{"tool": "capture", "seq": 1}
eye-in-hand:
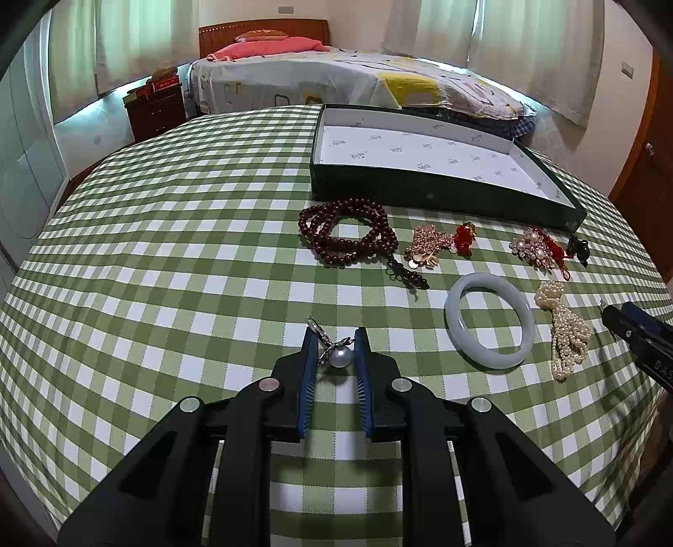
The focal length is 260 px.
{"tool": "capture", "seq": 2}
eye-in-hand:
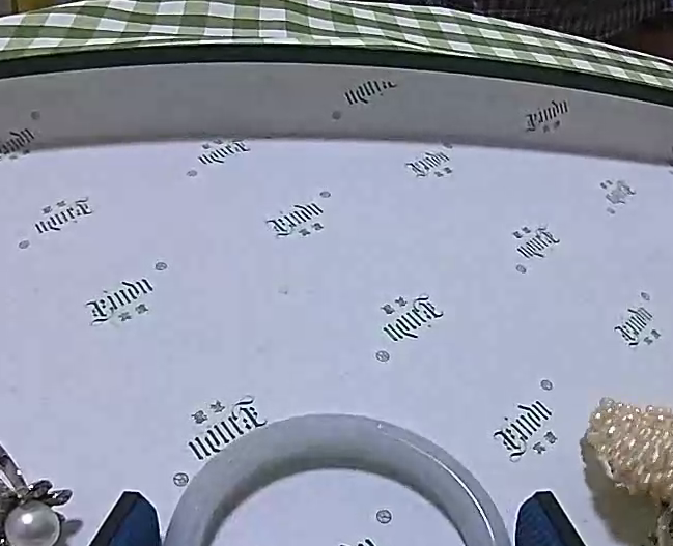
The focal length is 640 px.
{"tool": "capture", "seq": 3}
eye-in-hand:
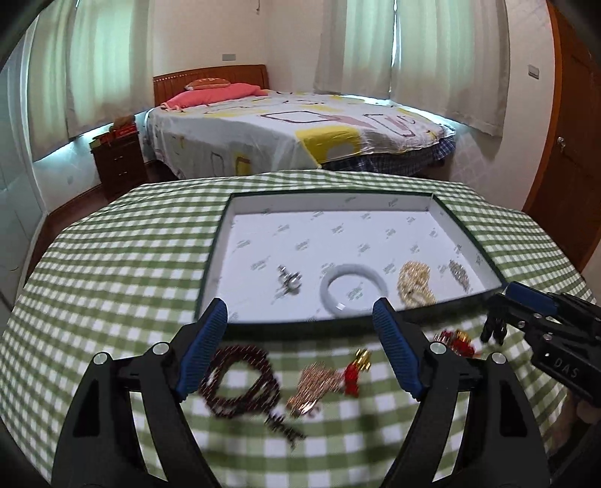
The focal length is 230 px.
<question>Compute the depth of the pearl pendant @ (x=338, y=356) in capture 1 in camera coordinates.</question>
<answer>The range from the camera to the pearl pendant @ (x=338, y=356) in capture 1 is 12.1 cm.</answer>
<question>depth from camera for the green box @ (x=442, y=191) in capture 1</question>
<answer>From the lens, the green box @ (x=442, y=191) in capture 1 is about 20.1 cm away.</answer>
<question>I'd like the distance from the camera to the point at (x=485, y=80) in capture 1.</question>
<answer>In camera coordinates, the point at (x=485, y=80) in capture 1 has a depth of 116.7 cm.</answer>
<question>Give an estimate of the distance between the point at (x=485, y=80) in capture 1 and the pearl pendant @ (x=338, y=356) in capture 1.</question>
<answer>Between the point at (x=485, y=80) in capture 1 and the pearl pendant @ (x=338, y=356) in capture 1, the distance is 196.1 cm.</answer>
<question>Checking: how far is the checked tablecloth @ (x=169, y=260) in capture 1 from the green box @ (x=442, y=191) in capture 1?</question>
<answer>A straight line from the checked tablecloth @ (x=169, y=260) in capture 1 to the green box @ (x=442, y=191) in capture 1 would be 22.8 cm long.</answer>
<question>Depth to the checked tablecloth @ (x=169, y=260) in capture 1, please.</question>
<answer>The checked tablecloth @ (x=169, y=260) in capture 1 is at a depth of 16.7 cm.</answer>
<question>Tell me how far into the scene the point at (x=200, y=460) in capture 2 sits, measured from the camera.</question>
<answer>The point at (x=200, y=460) in capture 2 sits 13.3 cm from the camera.</answer>
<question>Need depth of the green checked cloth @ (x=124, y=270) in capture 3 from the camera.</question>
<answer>Relative to the camera, the green checked cloth @ (x=124, y=270) in capture 3 sits at a depth of 24.0 cm.</answer>
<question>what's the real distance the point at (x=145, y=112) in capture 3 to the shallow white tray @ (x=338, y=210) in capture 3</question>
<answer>Taking depth into account, the point at (x=145, y=112) in capture 3 and the shallow white tray @ (x=338, y=210) in capture 3 are 227.2 cm apart.</answer>
